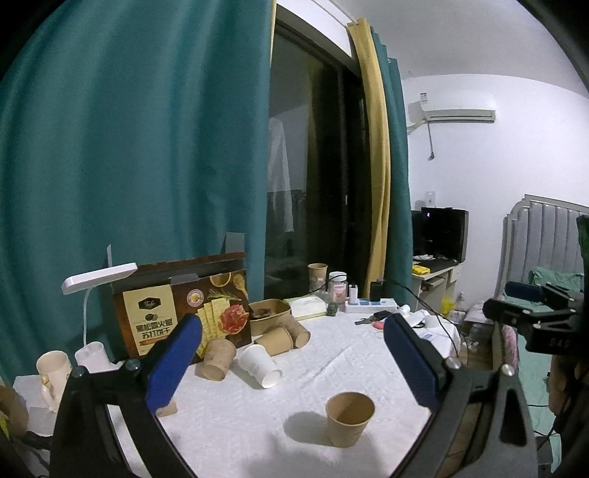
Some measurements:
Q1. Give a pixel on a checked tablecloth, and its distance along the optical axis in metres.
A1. checked tablecloth not found

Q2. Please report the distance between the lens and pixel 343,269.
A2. 1.36 m

